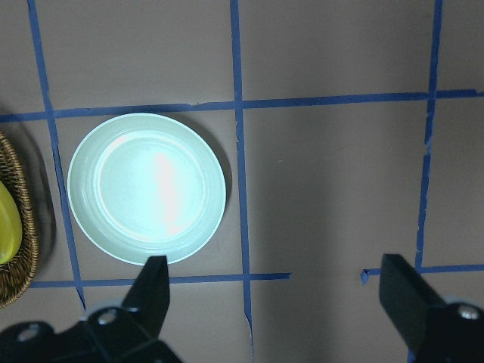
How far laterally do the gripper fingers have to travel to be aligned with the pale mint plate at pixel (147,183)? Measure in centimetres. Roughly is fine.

left by 15

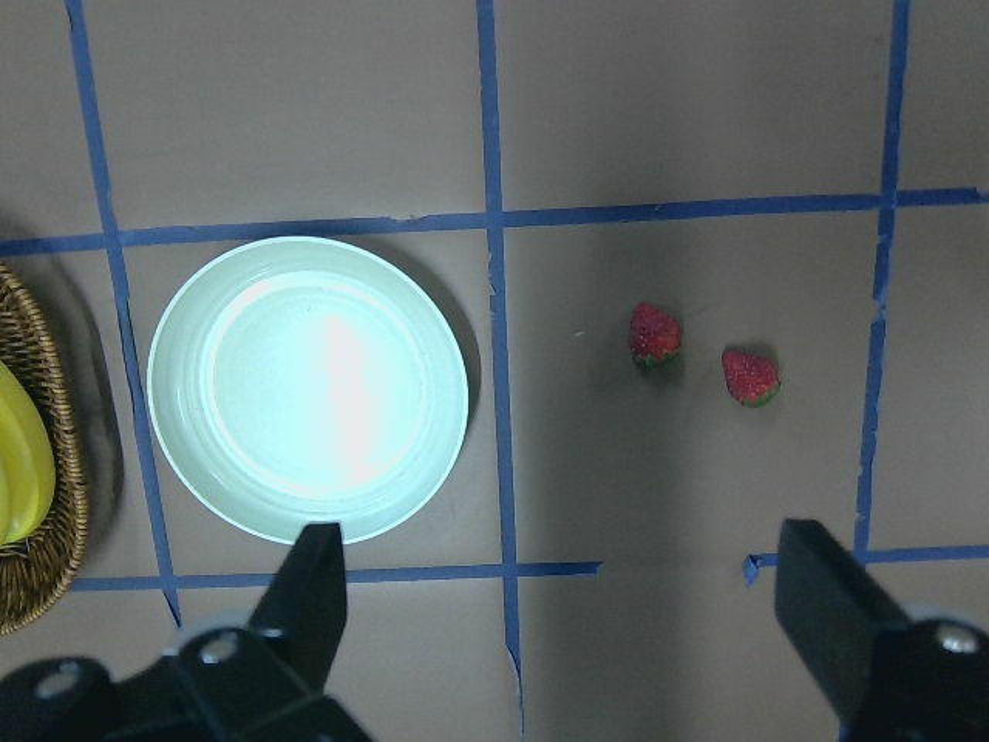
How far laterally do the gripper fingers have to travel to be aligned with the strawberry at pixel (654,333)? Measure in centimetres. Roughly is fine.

right by 7

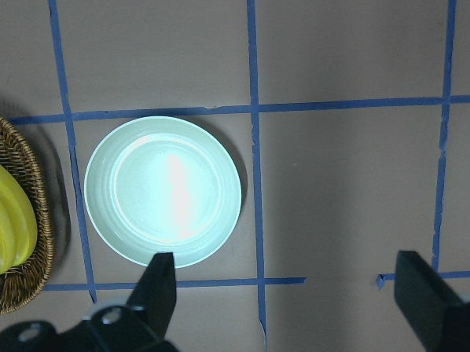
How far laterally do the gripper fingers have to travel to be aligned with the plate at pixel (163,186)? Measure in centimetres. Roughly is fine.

left by 14

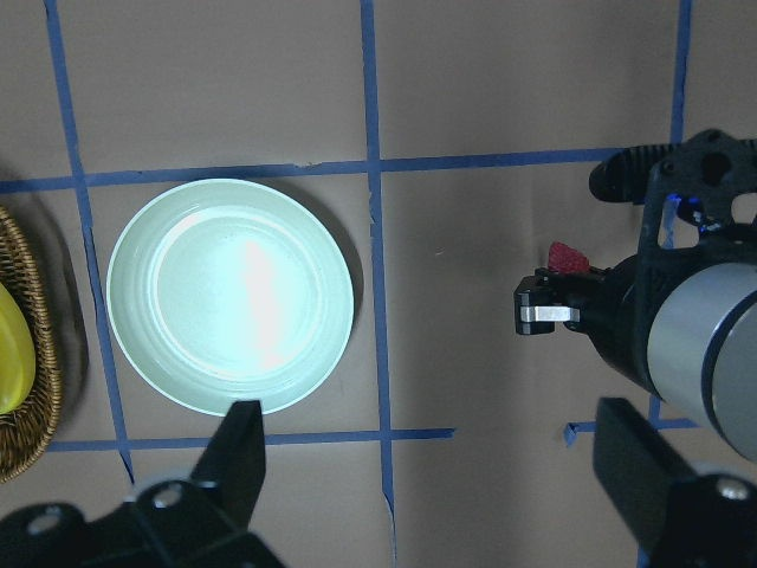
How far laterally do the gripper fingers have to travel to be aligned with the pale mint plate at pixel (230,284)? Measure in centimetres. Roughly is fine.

left by 15

